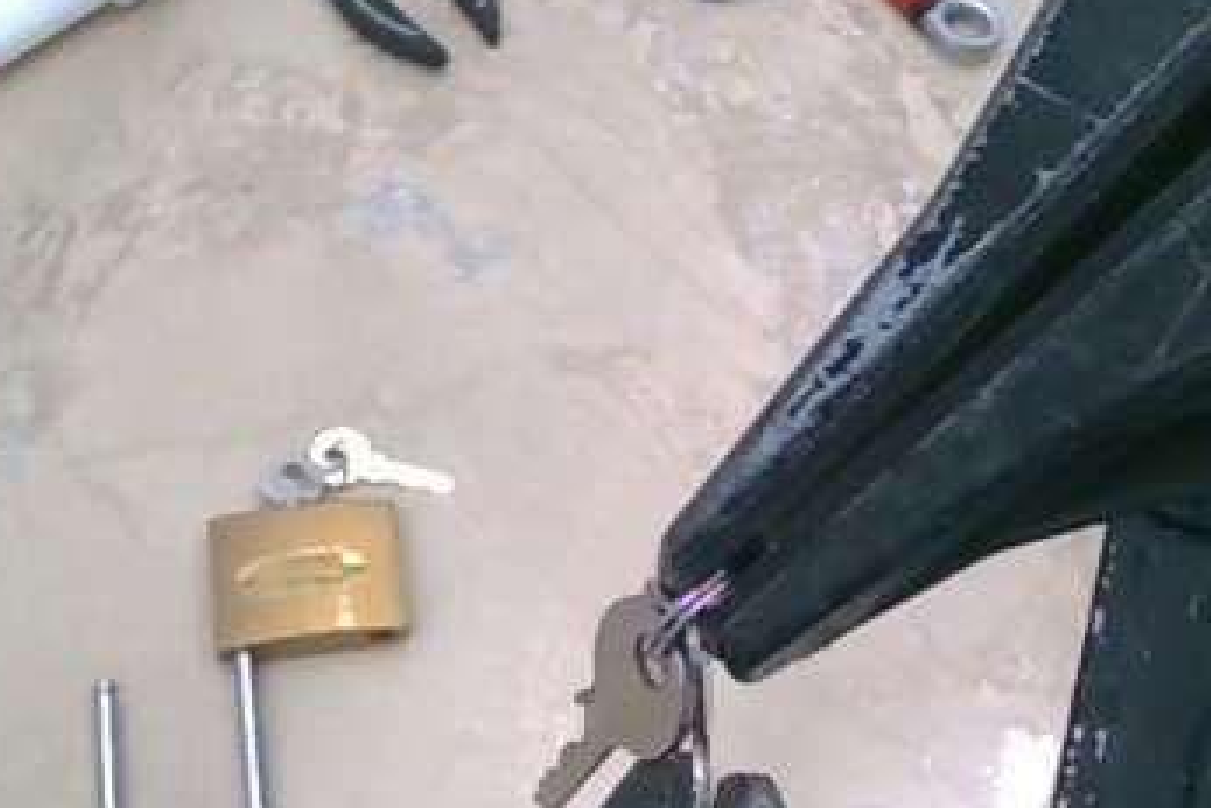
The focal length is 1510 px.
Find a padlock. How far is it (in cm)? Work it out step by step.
Position in the image: (302, 564)
Opposite edges: (213, 591), (400, 563)
Span in the image = √((400 − 213)² + (591 − 563)²) = 189 px
Actual span ≈ 5.6 cm
Distance from the camera = focal length × actual span / span in the image = 1510 × 5.6 / 189 = 44.7 cm
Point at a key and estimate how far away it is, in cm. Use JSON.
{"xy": [344, 449], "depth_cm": 49.5}
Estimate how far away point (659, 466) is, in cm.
51.6
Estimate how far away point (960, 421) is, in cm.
11.4
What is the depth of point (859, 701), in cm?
49.0
